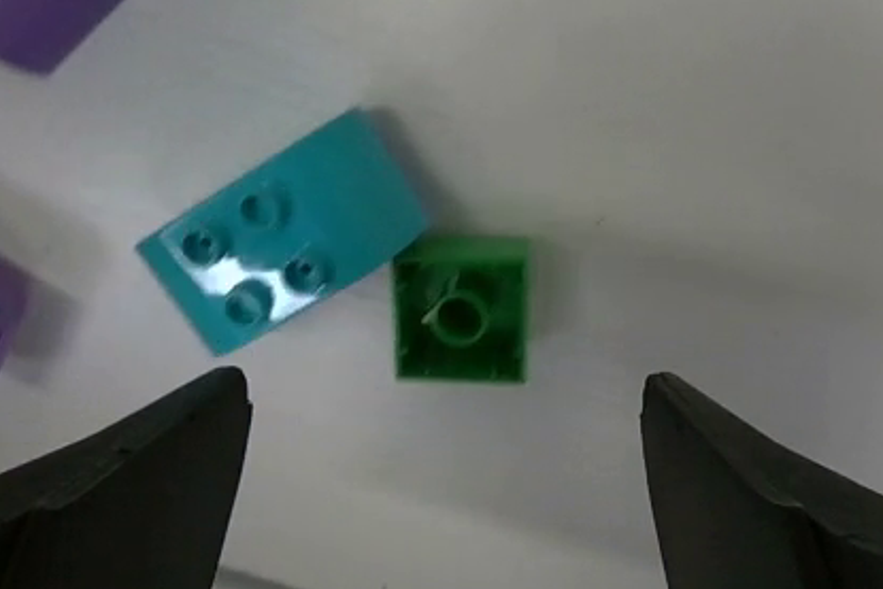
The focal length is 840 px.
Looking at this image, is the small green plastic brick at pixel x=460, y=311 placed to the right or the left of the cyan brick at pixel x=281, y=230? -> right
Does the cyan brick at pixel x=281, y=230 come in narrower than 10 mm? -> no
